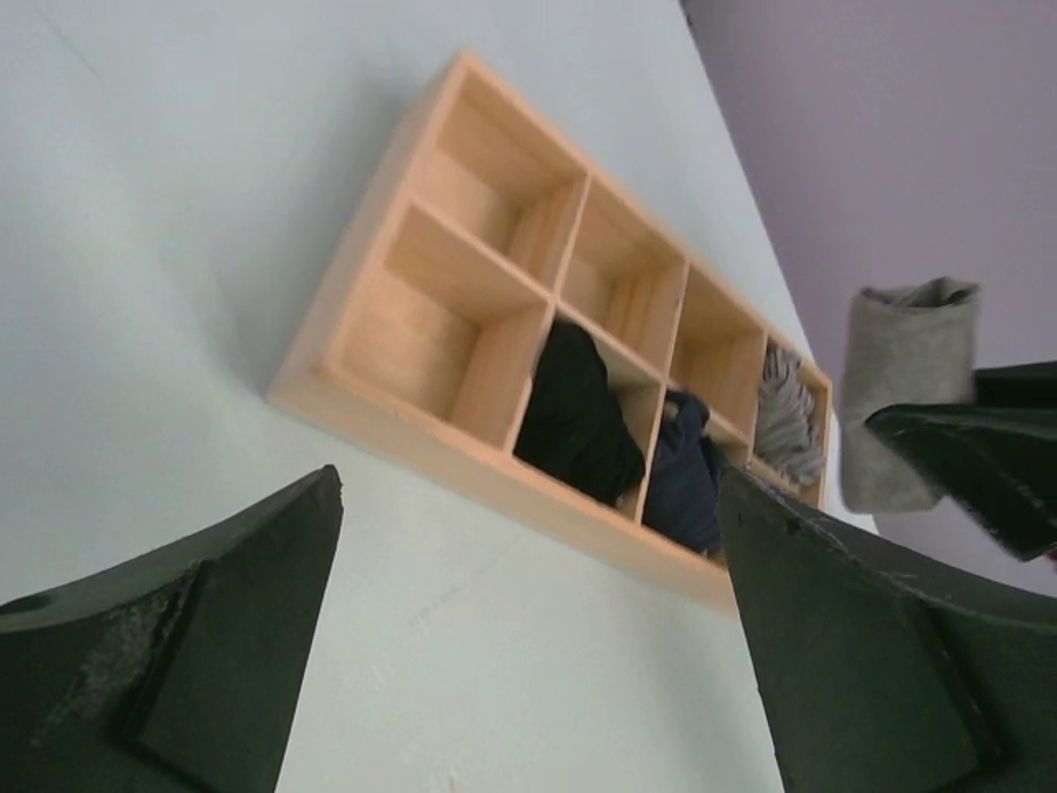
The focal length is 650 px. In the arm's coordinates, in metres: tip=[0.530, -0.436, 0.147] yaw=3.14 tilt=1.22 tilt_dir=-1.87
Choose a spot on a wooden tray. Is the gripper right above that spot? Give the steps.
Wooden tray: pixel (430, 450)
Going straight down, the gripper lands at: (319, 511)
Offset right in the picture ≈ 0.028 m
Offset up in the picture ≈ 0.022 m
Picture right, in the arm's axes = (cos(yaw), sin(yaw)) = (cos(3.14), sin(3.14)) = (-1.000, 0.002)
Picture up, in the arm's axes = (-sin(yaw), cos(yaw)) = (-0.002, -1.000)
Move = offset right × picture right + offset up × picture up = 0.028 × (-1.000, 0.002) + 0.022 × (-0.002, -1.000) = (-0.028, -0.022) m
New position = tip + move = (0.530, -0.436) + (-0.028, -0.022) = (0.502, -0.458) m
Distance to move = √((-0.028)² + (-0.022)²) = 0.036 m
Lined up (within 0.02 m)? 0.036 ≥ 0.02, so no
